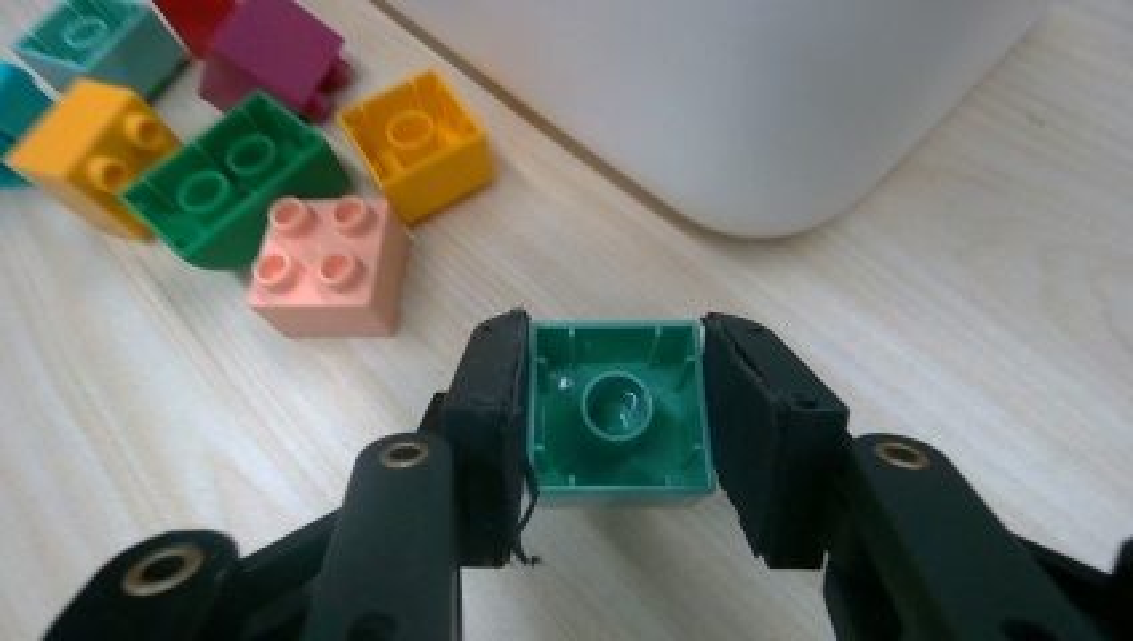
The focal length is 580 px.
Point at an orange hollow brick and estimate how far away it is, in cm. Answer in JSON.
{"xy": [100, 140], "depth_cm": 15.3}
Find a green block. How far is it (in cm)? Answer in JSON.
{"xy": [260, 158], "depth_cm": 16.5}
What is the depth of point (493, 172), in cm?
17.0
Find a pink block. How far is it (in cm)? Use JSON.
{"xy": [327, 271], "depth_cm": 14.0}
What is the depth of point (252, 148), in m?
0.16
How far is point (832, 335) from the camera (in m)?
0.15
